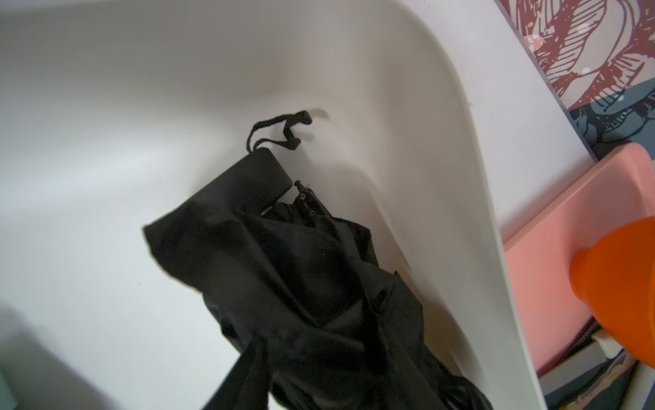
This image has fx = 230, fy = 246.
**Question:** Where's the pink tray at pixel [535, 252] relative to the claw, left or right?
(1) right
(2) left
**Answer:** (1) right

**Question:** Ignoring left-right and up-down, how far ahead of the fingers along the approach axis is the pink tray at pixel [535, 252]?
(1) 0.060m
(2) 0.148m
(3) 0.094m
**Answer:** (3) 0.094m

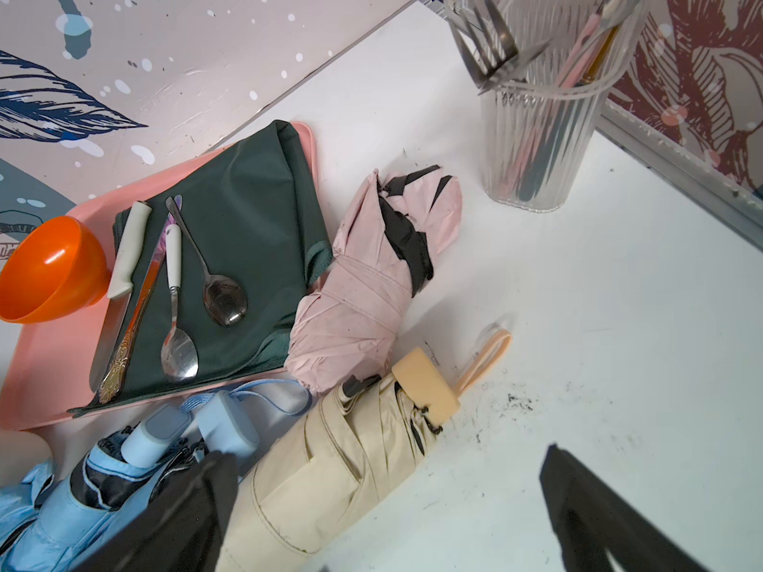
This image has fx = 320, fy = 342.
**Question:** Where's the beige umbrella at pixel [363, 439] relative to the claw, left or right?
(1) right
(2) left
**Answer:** (2) left

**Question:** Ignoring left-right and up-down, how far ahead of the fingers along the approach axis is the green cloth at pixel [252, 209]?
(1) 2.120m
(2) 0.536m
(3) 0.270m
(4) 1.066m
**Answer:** (3) 0.270m

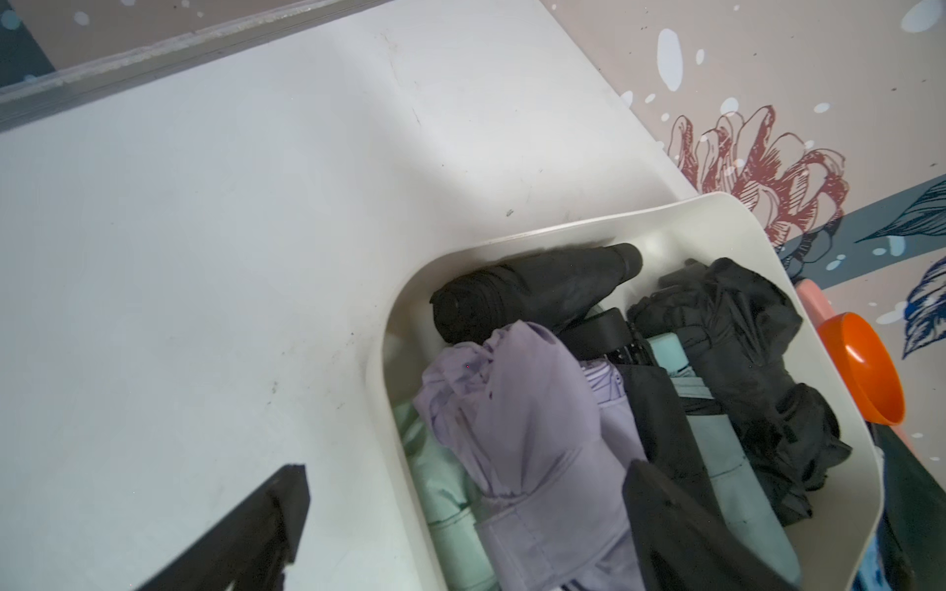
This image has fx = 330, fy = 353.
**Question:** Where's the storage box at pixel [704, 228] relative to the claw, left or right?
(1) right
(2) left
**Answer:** (1) right

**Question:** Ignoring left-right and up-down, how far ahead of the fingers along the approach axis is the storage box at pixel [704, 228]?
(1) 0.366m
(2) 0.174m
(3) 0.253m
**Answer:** (3) 0.253m

